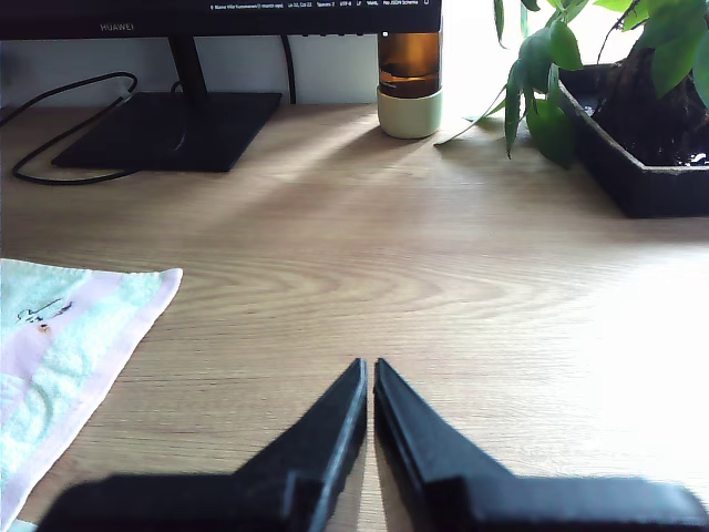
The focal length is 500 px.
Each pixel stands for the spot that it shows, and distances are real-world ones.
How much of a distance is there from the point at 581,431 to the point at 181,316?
228 millimetres

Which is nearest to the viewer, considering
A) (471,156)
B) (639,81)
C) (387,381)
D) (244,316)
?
(387,381)

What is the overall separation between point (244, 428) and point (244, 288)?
105 mm

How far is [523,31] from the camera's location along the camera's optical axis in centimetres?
43.7

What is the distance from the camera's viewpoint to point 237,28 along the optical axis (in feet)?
1.373

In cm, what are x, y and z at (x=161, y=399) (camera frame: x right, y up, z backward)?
(-10.3, -6.7, -25.8)

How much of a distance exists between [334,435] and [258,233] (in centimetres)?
29.6

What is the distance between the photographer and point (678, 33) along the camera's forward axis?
0.332m

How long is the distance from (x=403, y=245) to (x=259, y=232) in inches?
4.27

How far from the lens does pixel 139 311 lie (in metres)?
0.307

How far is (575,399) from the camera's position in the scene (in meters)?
0.244

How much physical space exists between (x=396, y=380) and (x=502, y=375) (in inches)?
6.27

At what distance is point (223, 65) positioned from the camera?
1.875 ft

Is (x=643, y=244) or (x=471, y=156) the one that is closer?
(x=643, y=244)

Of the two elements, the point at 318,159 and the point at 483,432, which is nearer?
the point at 483,432

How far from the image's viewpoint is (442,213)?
1.245 feet

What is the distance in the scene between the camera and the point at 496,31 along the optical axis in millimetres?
441

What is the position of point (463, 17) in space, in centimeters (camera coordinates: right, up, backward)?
(10.3, 25.5, -51.1)

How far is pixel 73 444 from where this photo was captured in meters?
0.240

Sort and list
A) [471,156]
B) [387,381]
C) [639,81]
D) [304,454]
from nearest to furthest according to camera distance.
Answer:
[304,454] → [387,381] → [639,81] → [471,156]

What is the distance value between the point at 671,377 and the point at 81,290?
346 mm

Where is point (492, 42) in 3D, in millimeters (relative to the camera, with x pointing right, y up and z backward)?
(136, 235, -524)
